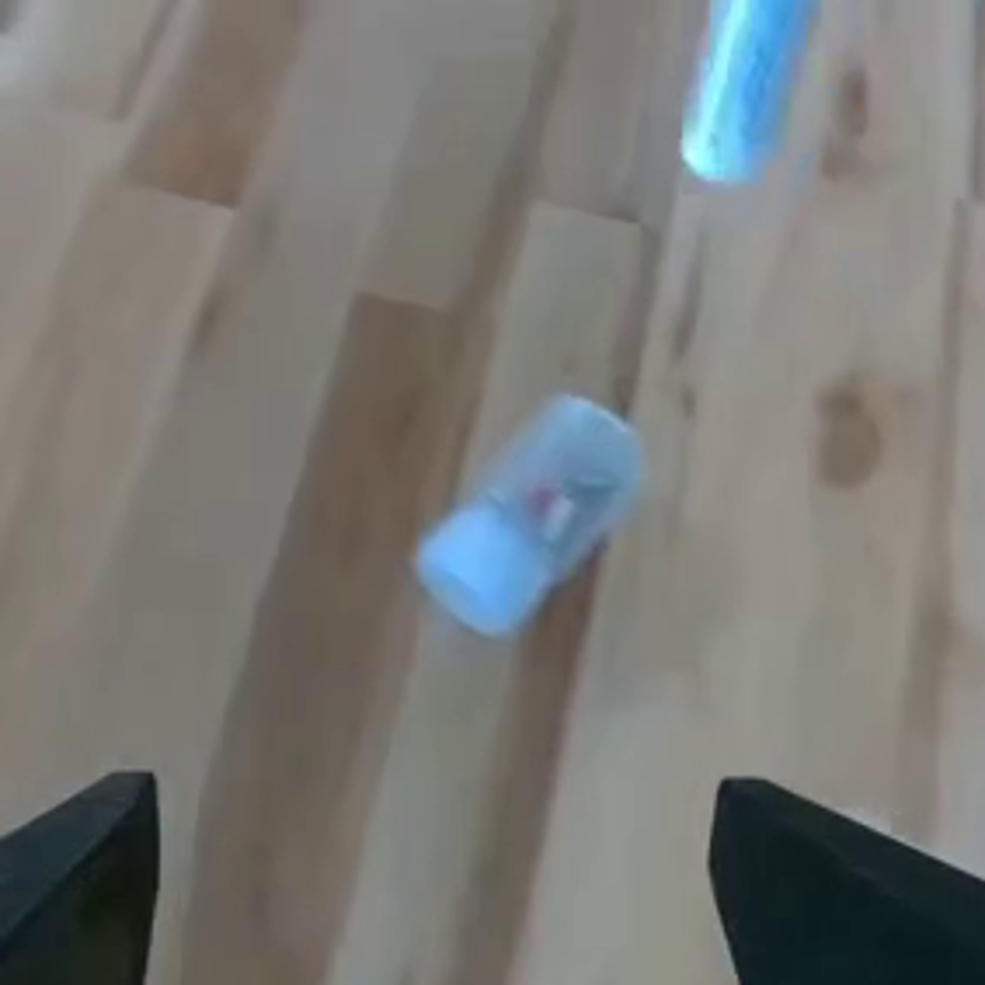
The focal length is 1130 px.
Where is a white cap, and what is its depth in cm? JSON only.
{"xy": [482, 572], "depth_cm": 28.6}
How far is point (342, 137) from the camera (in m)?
0.362
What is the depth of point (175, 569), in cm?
31.1
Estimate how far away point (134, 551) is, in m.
0.312
